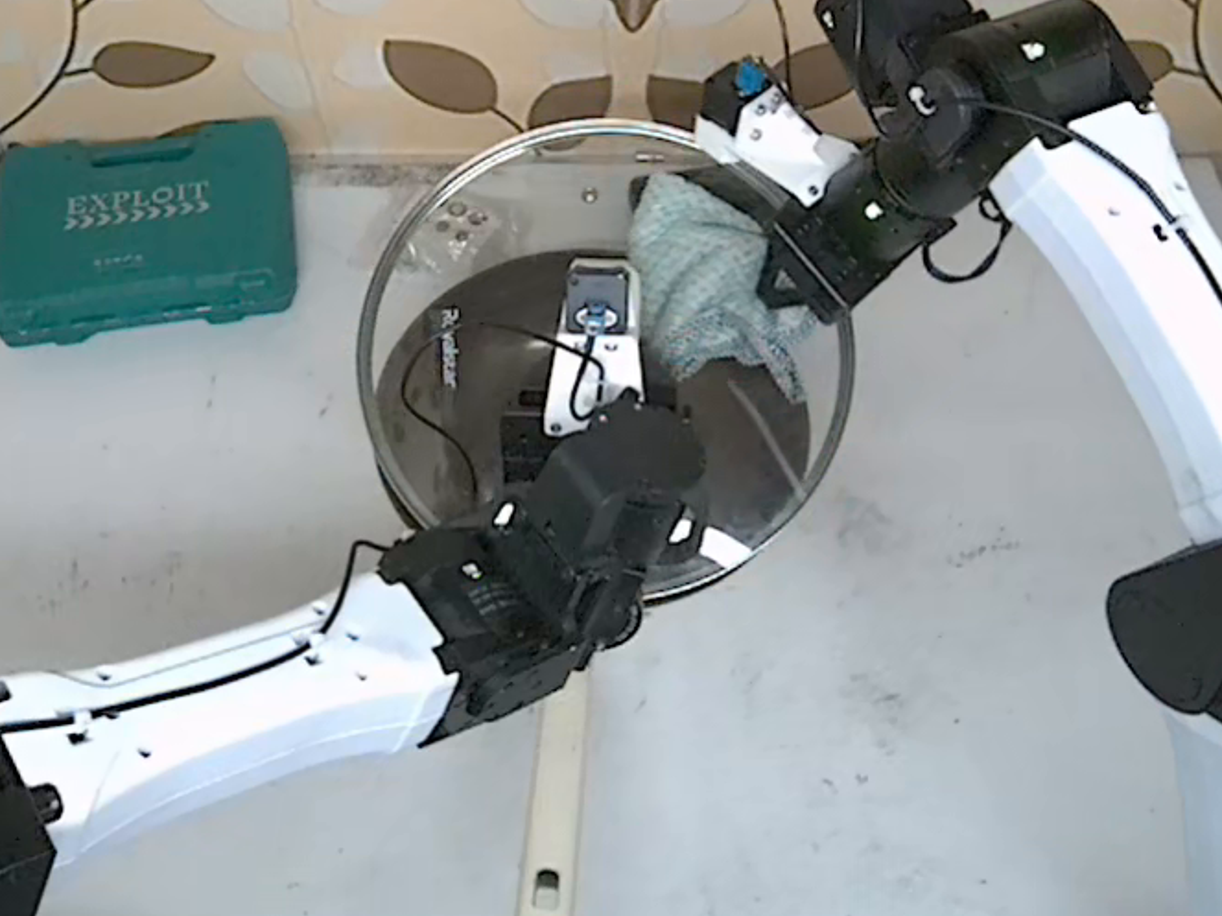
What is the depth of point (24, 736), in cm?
45.2
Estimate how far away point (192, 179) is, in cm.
115.3
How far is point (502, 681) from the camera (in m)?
0.577
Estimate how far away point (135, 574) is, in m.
0.973
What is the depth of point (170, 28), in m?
1.146
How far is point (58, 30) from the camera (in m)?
1.158
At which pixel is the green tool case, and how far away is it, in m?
(196, 216), 1.125 m
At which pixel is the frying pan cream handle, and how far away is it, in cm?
(561, 741), 78.9 cm
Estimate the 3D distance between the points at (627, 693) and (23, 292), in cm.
56.5
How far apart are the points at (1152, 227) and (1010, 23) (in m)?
0.108
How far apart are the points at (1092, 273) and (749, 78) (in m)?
0.236
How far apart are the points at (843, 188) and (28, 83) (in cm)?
80.0
